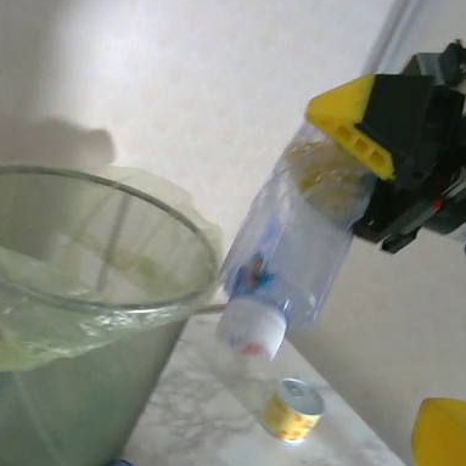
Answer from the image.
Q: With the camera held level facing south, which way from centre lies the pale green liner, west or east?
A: East
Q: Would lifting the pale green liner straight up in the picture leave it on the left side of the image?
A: Yes
